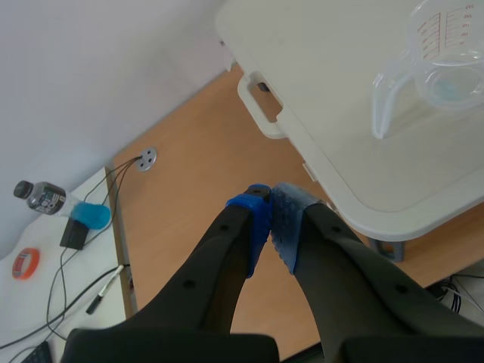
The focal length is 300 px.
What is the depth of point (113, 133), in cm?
85.5
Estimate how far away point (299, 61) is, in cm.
42.5
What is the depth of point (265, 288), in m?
0.542
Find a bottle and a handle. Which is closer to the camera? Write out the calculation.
Bottle: at (49, 200), depth ≈ 66.0 cm
Handle: at (269, 128), depth ≈ 41.4 cm
Comparison: 41.4 < 66.0
Closer: handle
